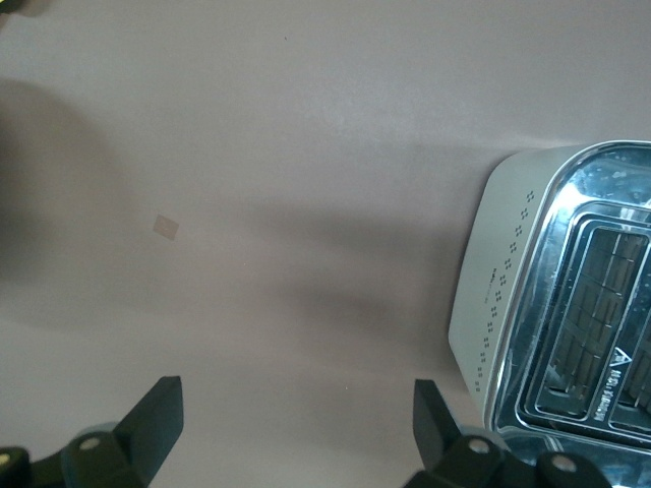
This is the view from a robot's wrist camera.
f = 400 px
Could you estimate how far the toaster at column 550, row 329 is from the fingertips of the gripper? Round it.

20 cm

